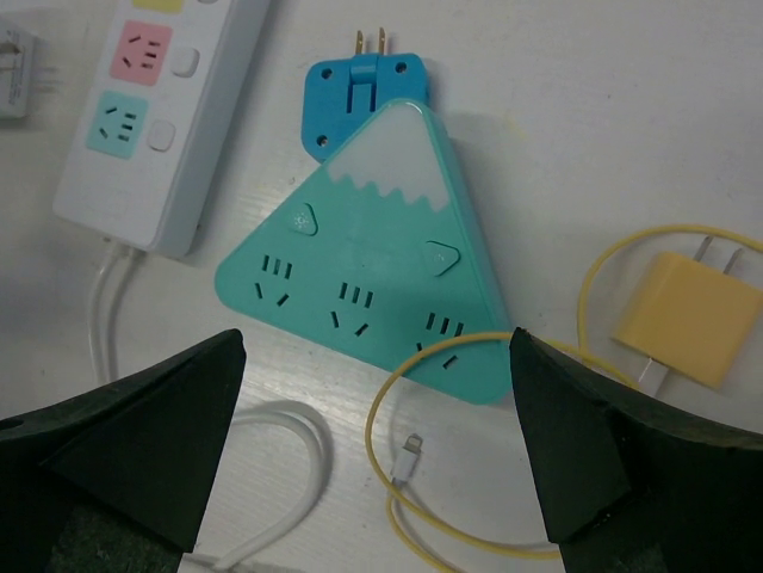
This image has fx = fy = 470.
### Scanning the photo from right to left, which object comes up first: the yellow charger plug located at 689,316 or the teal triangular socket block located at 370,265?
the yellow charger plug

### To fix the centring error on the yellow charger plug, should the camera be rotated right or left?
right

